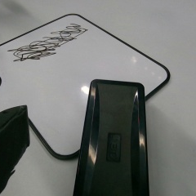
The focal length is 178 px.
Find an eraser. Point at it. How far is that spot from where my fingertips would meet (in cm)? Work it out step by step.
Where the fingertips would meet: pixel (109, 108), depth ≈ 11.2 cm
Eraser: pixel (113, 138), depth ≈ 13.3 cm
Forward = object depth - fingertip depth = 13.3 - 11.2 = 2.1 cm
Right of the fingertips ≈ 0.4 cm
Down from the fingertips ≈ 2.4 cm
Straight-line distance = sqrt(forward^2 + right^2 + down^2) = sqrt(2.1^2 + 0.4^2 + 2.4^2) = 3.2 cm
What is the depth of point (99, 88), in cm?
15.9
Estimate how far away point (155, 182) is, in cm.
14.0
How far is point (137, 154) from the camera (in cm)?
12.5
